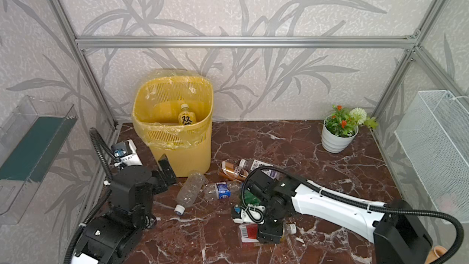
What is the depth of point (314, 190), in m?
0.585
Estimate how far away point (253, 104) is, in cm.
121.4
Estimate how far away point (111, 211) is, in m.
0.500
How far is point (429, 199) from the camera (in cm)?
77.3
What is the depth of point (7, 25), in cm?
69.8
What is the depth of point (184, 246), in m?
0.880
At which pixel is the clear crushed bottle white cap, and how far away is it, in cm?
(190, 191), 95.1 cm
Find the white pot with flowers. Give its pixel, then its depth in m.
(339, 129), 1.052 m
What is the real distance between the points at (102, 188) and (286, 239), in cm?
68.9
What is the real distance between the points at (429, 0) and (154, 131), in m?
0.955
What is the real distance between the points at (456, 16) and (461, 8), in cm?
2.2
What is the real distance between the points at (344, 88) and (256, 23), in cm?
47.5
